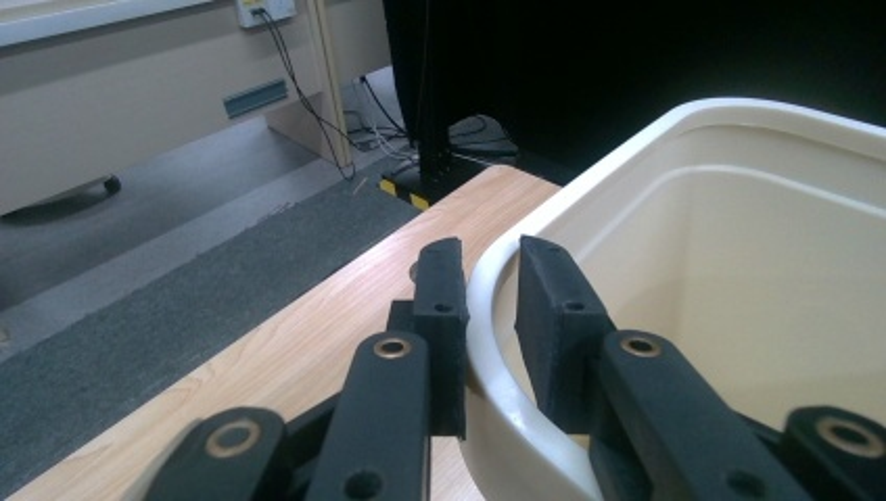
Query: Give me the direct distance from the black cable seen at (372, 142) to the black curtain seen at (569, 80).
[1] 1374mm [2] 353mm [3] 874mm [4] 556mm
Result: 3
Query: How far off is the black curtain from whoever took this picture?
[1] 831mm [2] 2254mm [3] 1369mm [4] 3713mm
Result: 3
